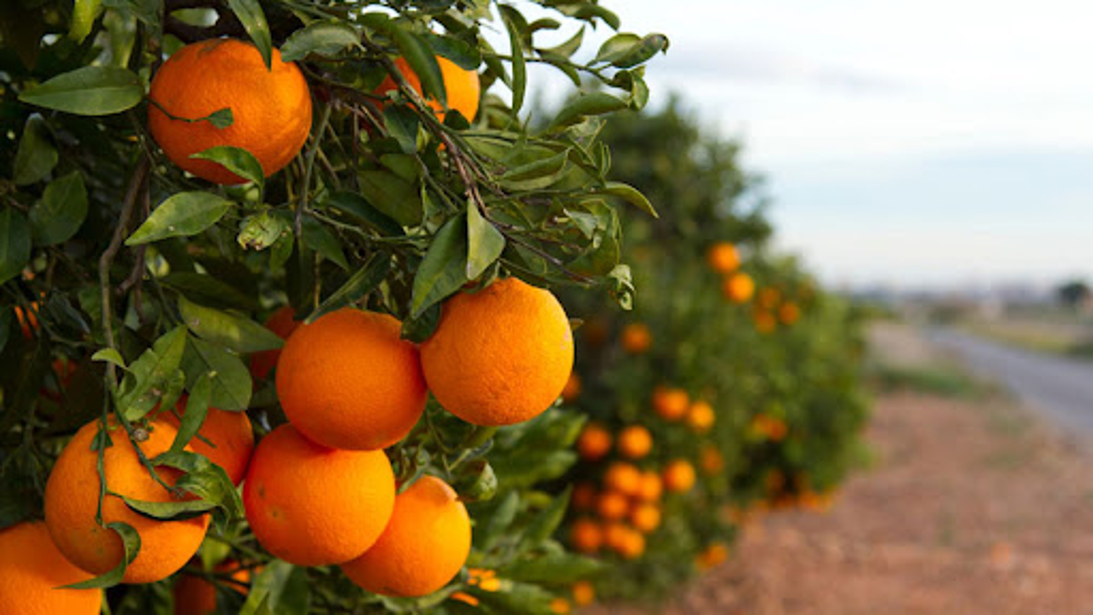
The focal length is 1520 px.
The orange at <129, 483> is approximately 0.08 meters in width.
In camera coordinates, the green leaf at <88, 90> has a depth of 0.74 meters.
